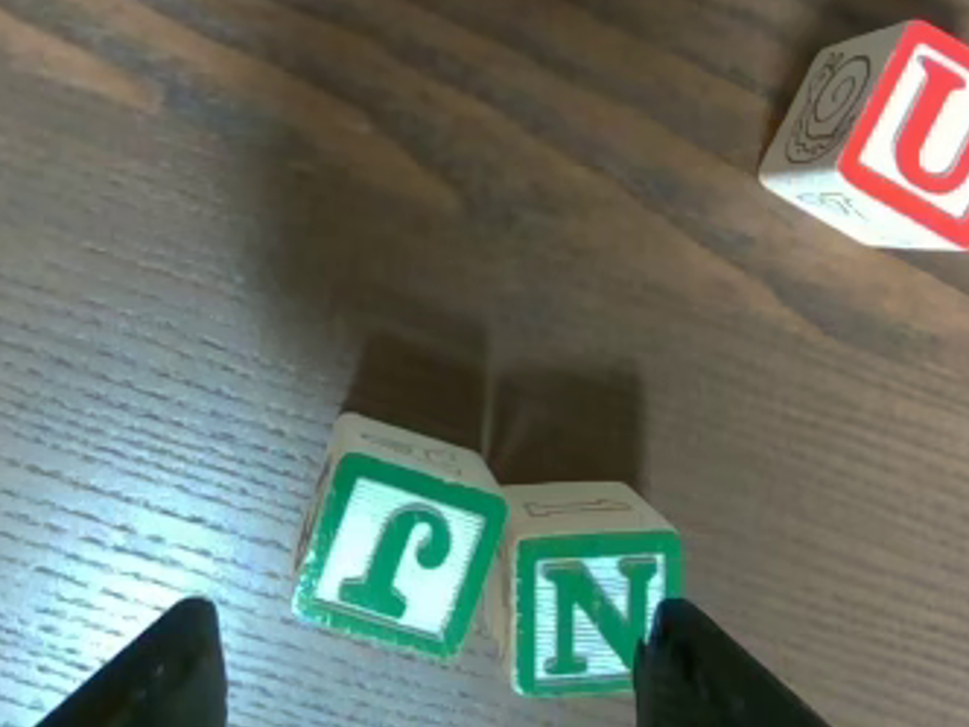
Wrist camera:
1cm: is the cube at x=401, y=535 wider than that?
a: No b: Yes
b
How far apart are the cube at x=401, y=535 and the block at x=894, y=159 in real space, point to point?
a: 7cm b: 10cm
b
